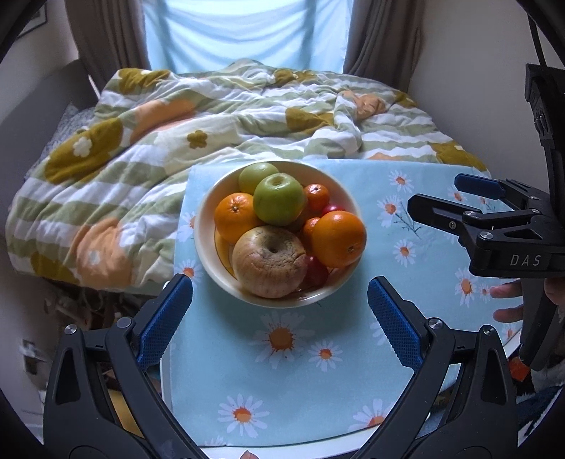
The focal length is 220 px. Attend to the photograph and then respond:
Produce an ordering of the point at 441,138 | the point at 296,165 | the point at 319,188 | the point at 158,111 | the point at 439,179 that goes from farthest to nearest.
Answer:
the point at 441,138, the point at 158,111, the point at 439,179, the point at 296,165, the point at 319,188

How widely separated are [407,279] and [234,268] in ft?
0.715

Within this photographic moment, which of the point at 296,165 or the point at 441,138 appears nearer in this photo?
the point at 296,165

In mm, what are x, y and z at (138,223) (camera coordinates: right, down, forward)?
(-355, -9, 461)

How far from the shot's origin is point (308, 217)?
259 millimetres

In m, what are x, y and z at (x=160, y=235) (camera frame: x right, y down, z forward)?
(-0.280, 0.017, 0.450)

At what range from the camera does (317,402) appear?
17.7cm

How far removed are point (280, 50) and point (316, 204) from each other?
137.1 centimetres

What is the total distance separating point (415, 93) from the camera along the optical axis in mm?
1023

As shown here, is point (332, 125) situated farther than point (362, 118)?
No

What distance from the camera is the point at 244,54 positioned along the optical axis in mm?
1061

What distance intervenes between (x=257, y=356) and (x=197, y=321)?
76 millimetres

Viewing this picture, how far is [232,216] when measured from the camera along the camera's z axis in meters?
0.228

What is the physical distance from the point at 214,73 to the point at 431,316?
1293 mm

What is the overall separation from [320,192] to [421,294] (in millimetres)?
195

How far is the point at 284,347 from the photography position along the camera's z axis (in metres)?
0.211

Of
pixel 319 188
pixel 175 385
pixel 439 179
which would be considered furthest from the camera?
pixel 439 179

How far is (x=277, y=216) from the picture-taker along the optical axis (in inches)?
8.29

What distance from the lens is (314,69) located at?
47.50 inches

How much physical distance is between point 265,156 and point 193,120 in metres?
0.299

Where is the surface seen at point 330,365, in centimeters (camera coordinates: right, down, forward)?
(5.1, 14.8, 20.1)

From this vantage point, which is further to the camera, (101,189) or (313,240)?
(101,189)

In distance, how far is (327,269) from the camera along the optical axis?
23.2 cm
